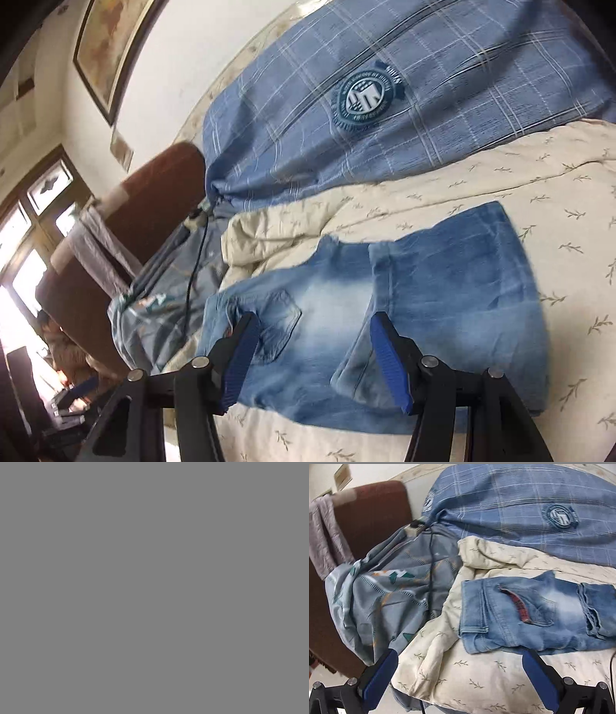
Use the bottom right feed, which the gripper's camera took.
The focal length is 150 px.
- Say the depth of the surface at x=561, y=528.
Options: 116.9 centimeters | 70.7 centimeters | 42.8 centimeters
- 42.8 centimeters
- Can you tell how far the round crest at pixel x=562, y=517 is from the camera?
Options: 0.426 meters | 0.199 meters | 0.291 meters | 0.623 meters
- 0.426 meters
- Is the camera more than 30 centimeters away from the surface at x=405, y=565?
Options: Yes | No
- Yes
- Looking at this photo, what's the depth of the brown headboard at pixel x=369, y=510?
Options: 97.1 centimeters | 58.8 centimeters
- 58.8 centimeters
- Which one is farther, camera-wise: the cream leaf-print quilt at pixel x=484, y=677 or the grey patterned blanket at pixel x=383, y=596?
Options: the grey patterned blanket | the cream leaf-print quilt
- the grey patterned blanket
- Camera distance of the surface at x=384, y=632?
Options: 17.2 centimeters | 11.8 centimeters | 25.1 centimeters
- 25.1 centimeters
